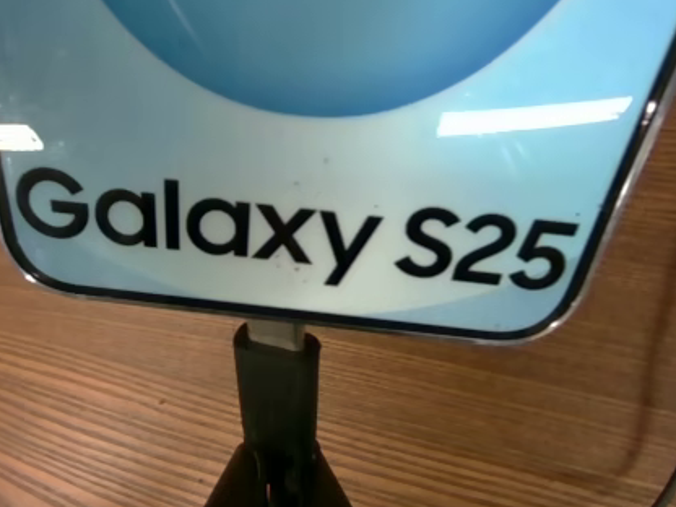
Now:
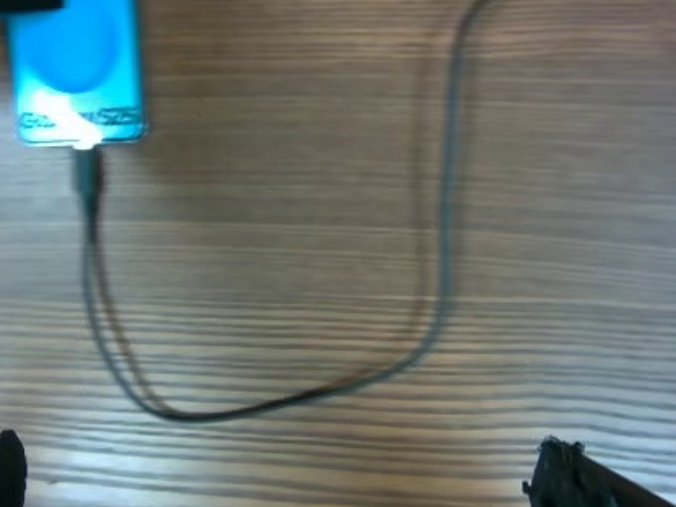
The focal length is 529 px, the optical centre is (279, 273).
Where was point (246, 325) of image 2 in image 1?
[436, 468]
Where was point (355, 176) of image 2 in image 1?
[586, 338]
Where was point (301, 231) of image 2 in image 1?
[515, 384]
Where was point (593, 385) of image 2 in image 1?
out of view
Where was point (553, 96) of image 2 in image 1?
out of view
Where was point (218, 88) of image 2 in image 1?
hidden
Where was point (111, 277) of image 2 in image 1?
hidden
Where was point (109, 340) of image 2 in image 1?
hidden
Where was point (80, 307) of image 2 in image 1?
hidden
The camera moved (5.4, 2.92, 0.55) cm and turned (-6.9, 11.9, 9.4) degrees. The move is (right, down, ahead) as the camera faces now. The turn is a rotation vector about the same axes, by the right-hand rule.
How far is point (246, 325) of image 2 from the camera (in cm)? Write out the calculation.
Match in image 1: (436, 468)
Lens distortion: small
Without the rotation = (436, 468) rotated by (6.9, -11.9, -9.4) degrees = (341, 375)
Parallax in x = 341 − 246 = 95 px
Pixels from centre = 341 − 279 = 62 px
Depth = (focal length × move right − pixels from centre × move ahead) ÷ parallax = (529 × 5.4 − 62 × 0.55) ÷ 95 = (2856.6 − 34.1) ÷ 95 = 2822.5 ÷ 95 = 29.7 cm
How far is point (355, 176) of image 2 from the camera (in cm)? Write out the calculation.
Match in image 1: (586, 338)
Lens distortion: small
Without the rotation = (586, 338) rotated by (6.9, -11.9, -9.4) degrees = (454, 233)
Parallax in x = 454 − 355 = 99 px
Pixels from centre = 454 − 279 = 175 px
Depth = (focal length × move right − pixels from centre × move ahead) ÷ parallax = (529 × 5.4 − 175 × 0.55) ÷ 99 = (2856.6 − 96.25) ÷ 99 = 2760.35 ÷ 99 = 27.9 cm
